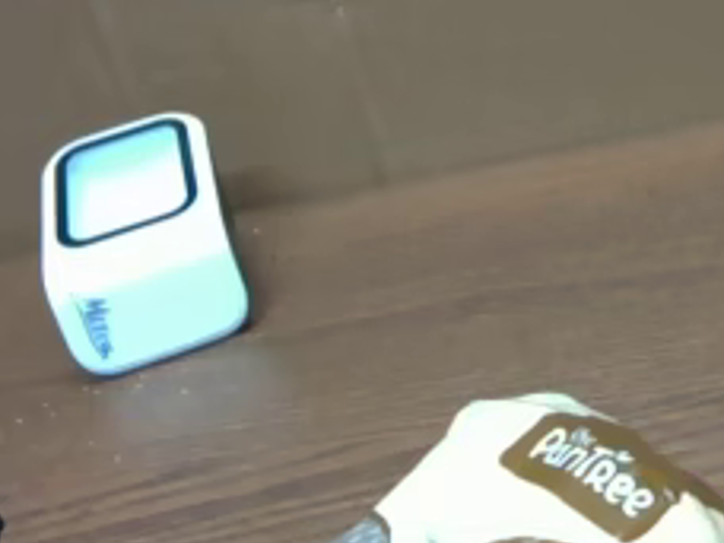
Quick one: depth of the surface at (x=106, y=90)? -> approx. 675 mm
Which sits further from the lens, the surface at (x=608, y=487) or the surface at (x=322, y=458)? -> the surface at (x=322, y=458)
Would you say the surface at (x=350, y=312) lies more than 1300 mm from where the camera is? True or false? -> false
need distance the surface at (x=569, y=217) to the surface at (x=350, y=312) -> approx. 129 mm
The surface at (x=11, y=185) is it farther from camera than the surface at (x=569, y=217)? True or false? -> true
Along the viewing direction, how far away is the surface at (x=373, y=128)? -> approx. 649 mm
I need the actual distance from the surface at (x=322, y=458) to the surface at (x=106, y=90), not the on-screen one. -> approx. 336 mm
